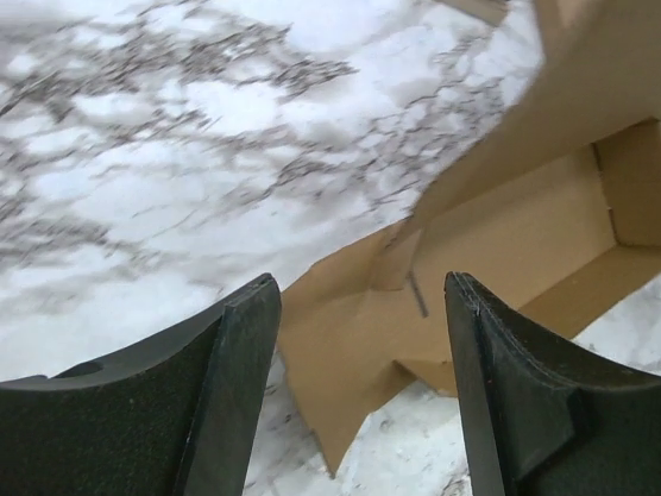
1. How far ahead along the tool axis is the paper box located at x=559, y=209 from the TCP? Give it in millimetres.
133
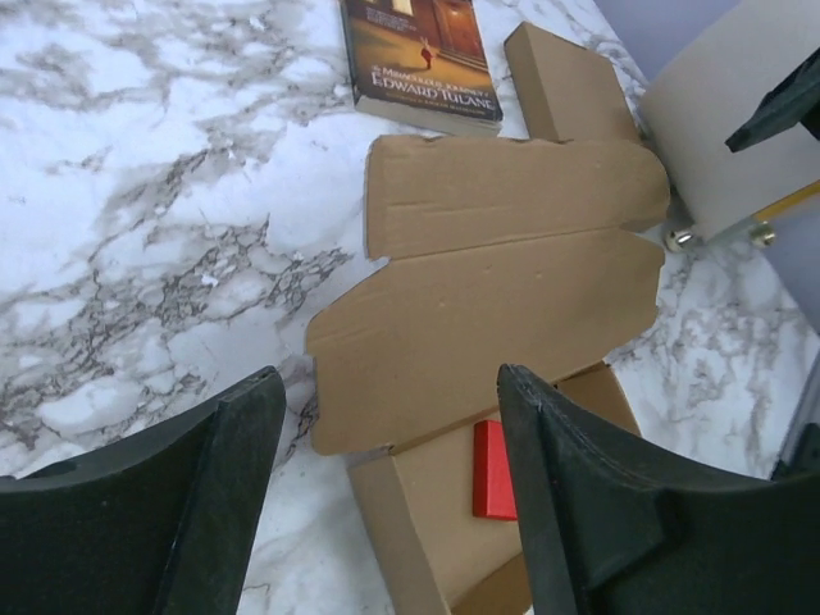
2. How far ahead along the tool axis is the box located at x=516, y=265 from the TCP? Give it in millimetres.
104
